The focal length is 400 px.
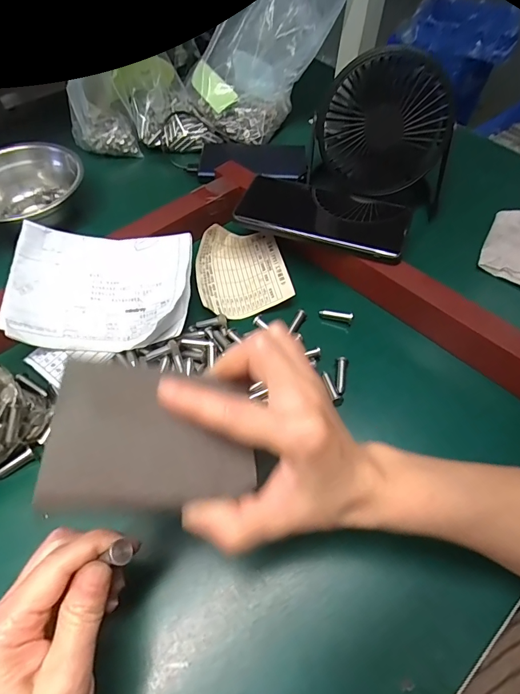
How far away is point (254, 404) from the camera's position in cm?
19.7

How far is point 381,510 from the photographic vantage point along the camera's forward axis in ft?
0.731

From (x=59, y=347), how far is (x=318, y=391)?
22.7 cm

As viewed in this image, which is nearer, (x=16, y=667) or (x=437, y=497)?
(x=16, y=667)

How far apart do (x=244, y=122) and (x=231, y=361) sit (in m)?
0.418

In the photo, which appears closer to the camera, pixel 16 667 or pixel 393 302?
pixel 16 667

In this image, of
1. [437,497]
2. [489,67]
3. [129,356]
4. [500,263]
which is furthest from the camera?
[489,67]

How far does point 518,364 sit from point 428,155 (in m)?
0.247

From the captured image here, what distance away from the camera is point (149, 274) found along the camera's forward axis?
0.357m

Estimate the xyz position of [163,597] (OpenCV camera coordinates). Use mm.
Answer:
(-59, 154, 248)

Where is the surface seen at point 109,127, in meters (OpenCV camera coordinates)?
(-0.186, -0.271, 0.500)

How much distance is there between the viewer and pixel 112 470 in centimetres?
18.1

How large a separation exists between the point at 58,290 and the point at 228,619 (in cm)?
27.7

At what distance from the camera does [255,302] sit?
14.89 inches

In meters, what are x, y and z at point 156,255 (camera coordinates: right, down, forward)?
(-0.092, -0.081, 0.360)

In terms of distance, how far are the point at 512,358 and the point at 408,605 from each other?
187mm

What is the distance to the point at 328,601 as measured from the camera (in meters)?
0.246

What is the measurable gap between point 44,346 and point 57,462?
0.596ft

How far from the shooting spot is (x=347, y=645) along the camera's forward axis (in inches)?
9.21

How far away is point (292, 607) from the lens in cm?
24.5

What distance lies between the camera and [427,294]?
0.334m

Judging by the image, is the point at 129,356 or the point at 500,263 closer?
the point at 129,356

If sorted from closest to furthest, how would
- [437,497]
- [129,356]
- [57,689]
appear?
[57,689]
[437,497]
[129,356]
